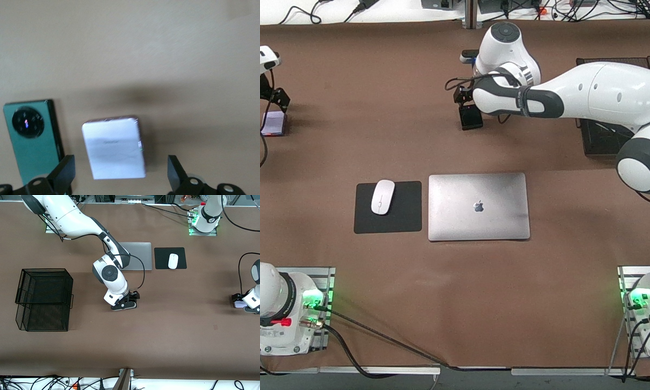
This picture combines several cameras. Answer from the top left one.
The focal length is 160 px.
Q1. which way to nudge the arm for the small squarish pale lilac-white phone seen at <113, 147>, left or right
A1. left

